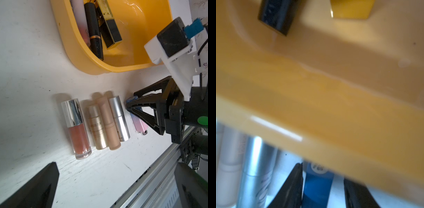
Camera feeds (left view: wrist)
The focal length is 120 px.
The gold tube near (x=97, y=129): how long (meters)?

0.064

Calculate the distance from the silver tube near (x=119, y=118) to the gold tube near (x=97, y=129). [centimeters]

4.3

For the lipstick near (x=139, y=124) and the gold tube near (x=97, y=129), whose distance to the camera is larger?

lipstick

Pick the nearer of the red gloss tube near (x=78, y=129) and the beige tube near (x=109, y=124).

red gloss tube

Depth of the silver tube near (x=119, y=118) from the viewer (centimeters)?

20.0

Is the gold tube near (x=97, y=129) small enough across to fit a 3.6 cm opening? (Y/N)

Y

